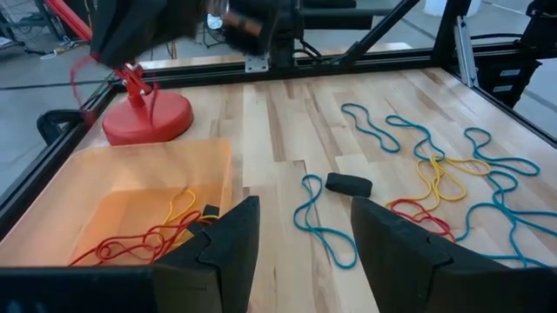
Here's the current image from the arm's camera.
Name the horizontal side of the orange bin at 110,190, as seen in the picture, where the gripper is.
right
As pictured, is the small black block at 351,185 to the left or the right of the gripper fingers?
right
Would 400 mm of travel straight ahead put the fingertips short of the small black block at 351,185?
no
